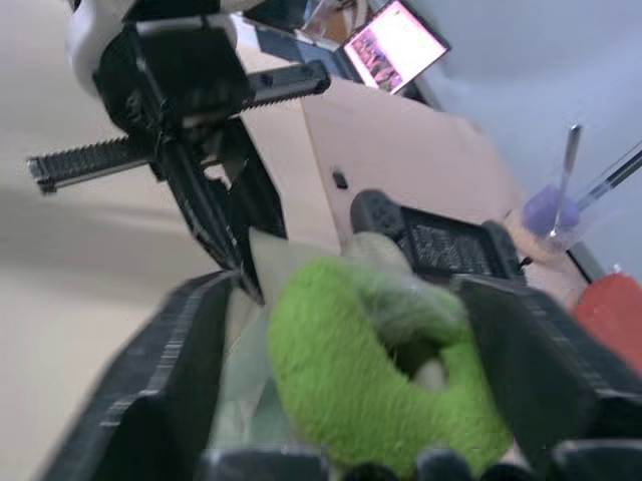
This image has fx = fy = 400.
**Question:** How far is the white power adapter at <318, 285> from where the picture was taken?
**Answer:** This photo doesn't show any white power adapter.

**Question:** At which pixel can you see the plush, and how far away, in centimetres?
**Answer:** <381, 381>, 7.8 cm

